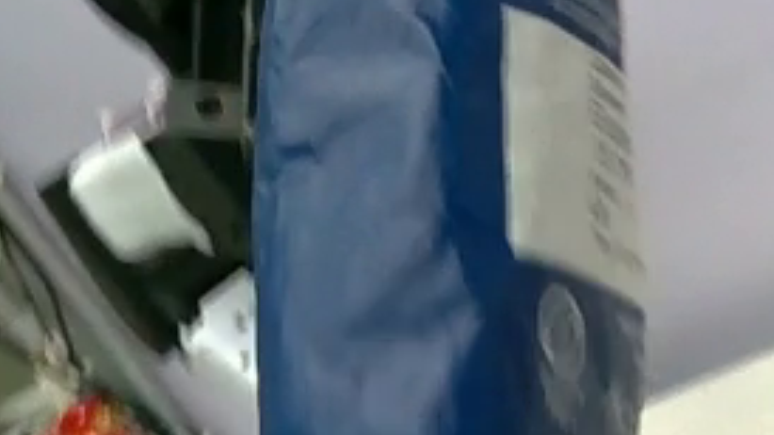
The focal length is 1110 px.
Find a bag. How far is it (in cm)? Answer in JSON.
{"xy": [442, 216], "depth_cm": 9.8}
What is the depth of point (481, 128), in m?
0.101
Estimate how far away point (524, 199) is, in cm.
10.2
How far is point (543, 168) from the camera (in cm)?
10.4
